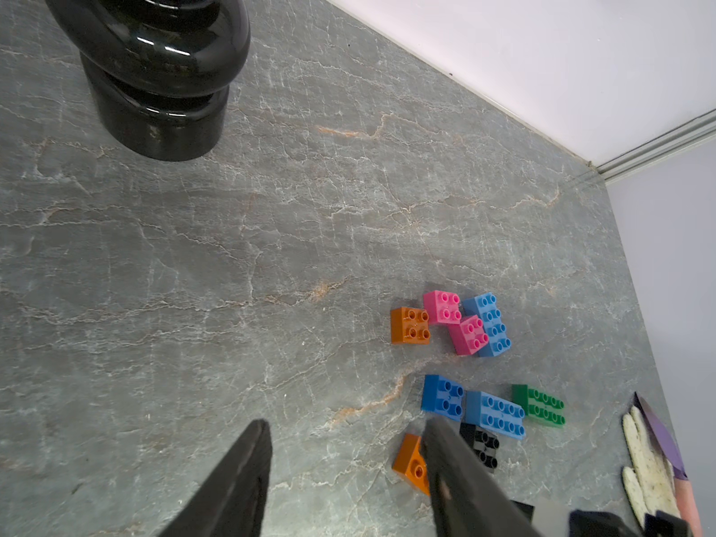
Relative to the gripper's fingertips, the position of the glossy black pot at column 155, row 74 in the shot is higher.
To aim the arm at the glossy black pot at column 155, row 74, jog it 4.2 in left and 4.0 in up.
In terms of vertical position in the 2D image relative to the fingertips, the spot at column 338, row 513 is further down.
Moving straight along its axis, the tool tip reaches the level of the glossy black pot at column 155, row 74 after 5.3 in.
